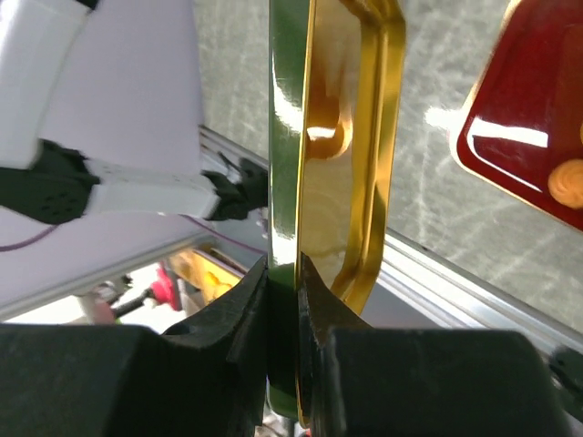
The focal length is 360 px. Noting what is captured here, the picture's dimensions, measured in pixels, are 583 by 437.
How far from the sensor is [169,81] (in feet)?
2.549

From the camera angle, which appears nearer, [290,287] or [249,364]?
[249,364]

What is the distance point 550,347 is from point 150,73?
81.2cm

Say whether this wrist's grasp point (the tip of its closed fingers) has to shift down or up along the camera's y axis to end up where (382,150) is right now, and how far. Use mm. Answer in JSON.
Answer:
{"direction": "up", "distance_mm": 60}

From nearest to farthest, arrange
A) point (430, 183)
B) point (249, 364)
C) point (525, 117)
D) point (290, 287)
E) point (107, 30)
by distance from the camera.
point (249, 364), point (290, 287), point (525, 117), point (430, 183), point (107, 30)

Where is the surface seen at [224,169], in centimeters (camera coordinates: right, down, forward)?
(-17.2, -10.9, 83.4)

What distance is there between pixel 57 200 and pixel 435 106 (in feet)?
1.434

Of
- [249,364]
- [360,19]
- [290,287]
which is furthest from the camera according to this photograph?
[360,19]

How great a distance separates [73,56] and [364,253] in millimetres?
691

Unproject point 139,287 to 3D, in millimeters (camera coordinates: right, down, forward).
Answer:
(-659, 293, 1479)

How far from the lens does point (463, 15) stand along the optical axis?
1.115 feet

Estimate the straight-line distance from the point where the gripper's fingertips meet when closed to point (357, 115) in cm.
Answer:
9.5

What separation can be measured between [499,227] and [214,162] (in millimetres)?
655

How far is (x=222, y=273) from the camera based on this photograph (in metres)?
0.914

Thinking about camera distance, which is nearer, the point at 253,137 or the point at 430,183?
the point at 430,183

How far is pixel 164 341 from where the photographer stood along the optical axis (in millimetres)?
41

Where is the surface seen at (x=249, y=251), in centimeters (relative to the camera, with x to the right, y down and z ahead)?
(-11.9, 8.5, 86.5)

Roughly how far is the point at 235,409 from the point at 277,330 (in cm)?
4.5

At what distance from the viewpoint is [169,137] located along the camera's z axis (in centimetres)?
83.1

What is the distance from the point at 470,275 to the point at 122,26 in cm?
73.8

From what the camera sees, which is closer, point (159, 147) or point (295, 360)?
point (295, 360)

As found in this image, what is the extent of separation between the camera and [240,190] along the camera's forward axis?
25.74 inches

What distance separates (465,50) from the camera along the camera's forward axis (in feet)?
1.143

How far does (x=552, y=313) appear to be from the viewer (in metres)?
0.362

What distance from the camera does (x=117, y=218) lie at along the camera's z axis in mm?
834

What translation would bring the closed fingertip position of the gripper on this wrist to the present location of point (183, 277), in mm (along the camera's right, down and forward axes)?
(-390, 190, 1079)

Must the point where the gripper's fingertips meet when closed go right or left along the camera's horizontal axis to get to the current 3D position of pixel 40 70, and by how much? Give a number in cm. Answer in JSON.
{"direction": "left", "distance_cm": 23.0}
